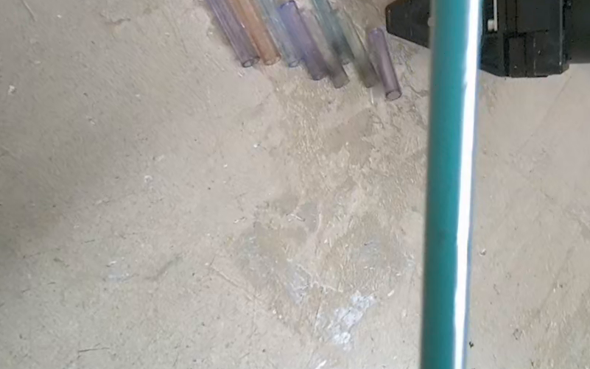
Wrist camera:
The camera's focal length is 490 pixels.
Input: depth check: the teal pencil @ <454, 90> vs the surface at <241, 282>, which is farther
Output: The surface at <241, 282>
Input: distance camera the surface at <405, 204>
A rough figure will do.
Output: 293 millimeters
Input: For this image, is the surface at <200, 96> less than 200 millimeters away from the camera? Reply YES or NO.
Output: NO
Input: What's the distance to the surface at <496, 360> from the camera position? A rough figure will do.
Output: 283 millimeters
